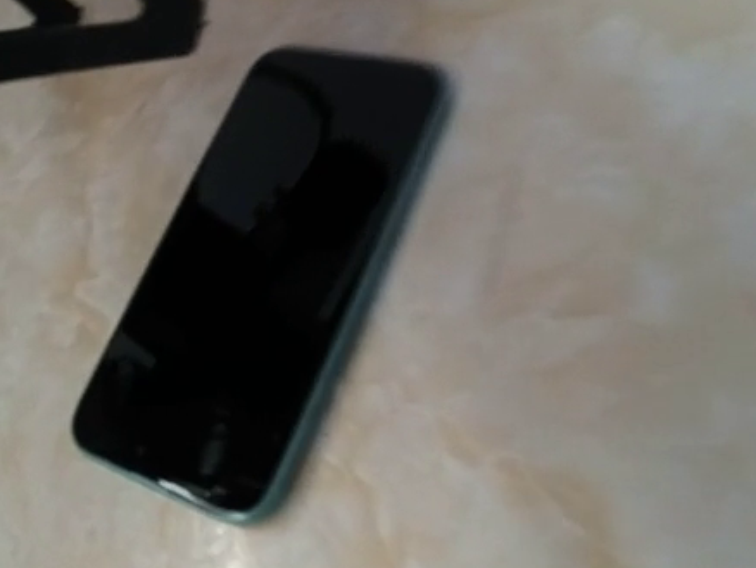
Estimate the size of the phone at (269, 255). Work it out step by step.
Real size ≈ 14.5 cm
Opposite edges: (164, 491), (359, 56)
Apparent size = √((359 − 164)² + (491 − 56)²) = 477 px
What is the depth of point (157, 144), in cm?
30.7
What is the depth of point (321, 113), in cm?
27.1
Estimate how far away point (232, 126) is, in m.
0.283
